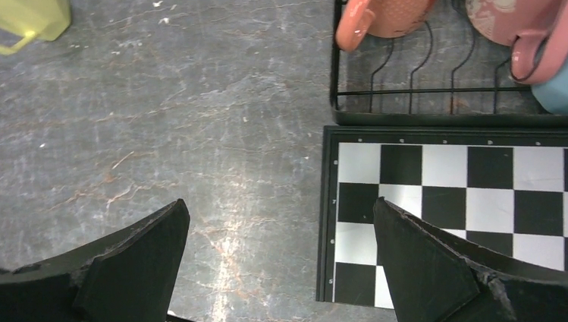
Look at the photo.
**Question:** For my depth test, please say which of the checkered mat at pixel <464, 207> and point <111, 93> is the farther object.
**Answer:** point <111, 93>

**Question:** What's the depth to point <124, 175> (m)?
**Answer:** 0.382 meters

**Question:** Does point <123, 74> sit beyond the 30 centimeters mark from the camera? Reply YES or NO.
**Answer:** YES

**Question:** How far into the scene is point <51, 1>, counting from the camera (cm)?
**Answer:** 38.1 centimeters

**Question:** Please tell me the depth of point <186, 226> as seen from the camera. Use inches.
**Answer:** 5.8 inches

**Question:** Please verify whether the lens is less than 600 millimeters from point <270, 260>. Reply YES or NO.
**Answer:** YES

